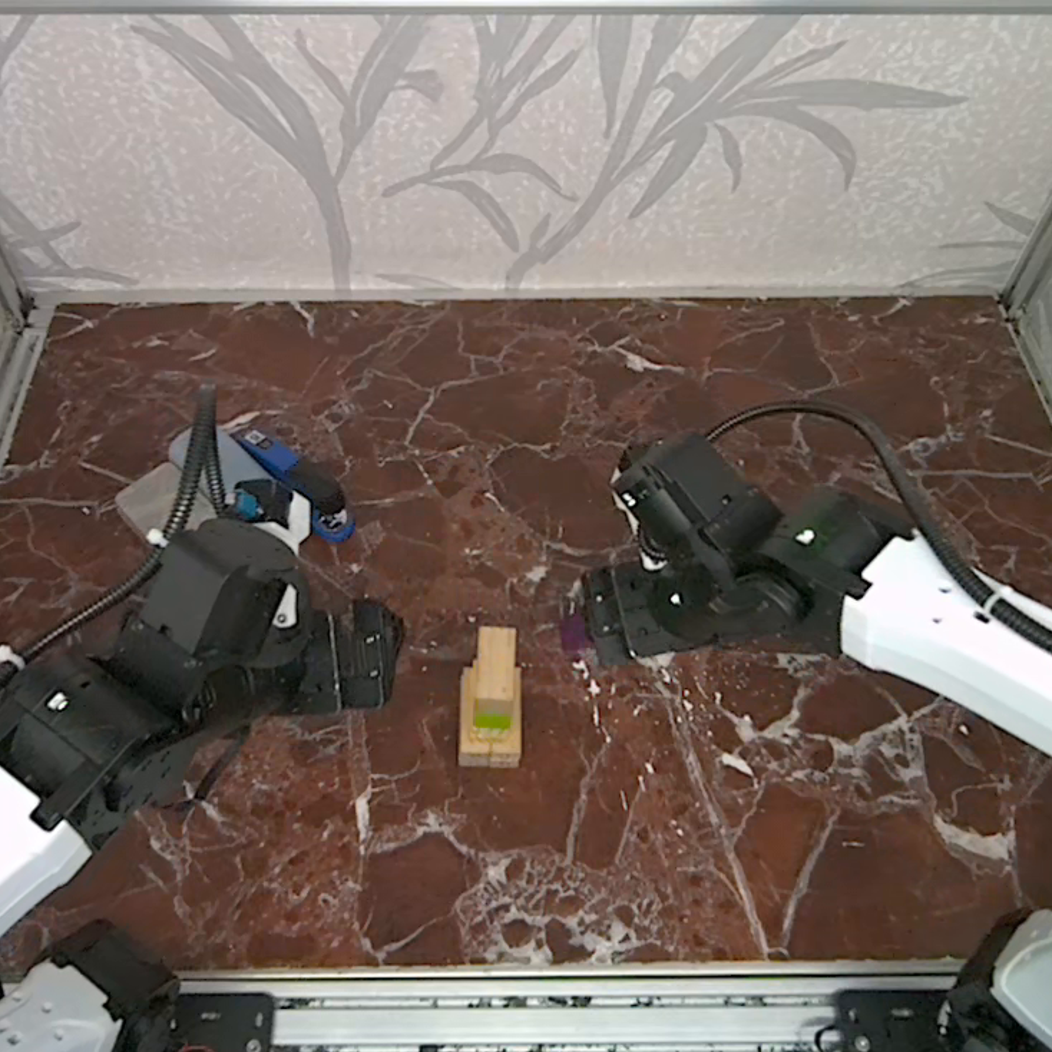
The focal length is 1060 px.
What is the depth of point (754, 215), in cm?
120.9
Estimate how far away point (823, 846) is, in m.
0.850
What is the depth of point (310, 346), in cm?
120.4
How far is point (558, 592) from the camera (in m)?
0.995
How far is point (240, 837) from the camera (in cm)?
85.2
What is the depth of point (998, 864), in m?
0.842
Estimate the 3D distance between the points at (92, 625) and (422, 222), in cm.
74.2
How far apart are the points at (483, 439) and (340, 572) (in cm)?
21.3
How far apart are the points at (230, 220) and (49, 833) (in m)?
0.834
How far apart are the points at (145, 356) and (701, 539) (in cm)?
77.5
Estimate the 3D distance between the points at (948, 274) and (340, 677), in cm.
95.8
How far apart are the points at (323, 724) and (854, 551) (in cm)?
52.7
